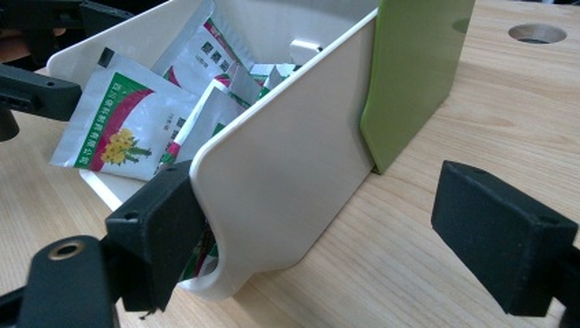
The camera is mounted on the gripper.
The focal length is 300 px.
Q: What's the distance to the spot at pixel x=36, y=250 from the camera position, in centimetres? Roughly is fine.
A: Approximately 21 centimetres.
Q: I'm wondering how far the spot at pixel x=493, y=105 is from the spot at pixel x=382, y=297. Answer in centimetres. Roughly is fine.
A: Looks like 19 centimetres.
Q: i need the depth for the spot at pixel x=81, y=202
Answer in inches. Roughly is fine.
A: That's 9 inches.
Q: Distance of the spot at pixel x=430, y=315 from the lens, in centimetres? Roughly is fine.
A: The camera is 15 centimetres from the spot at pixel x=430, y=315.
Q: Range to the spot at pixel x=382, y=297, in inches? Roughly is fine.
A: 6 inches, roughly.
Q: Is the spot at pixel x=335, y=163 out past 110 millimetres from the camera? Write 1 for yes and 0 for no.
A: 1
